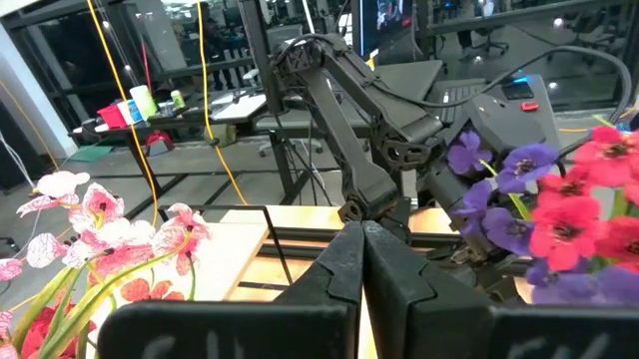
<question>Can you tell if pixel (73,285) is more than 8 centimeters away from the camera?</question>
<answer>yes</answer>
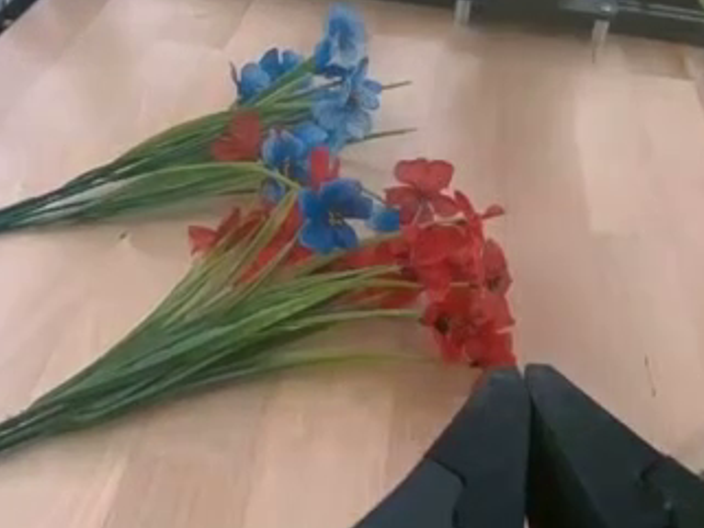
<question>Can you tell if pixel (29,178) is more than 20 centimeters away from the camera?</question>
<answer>yes</answer>
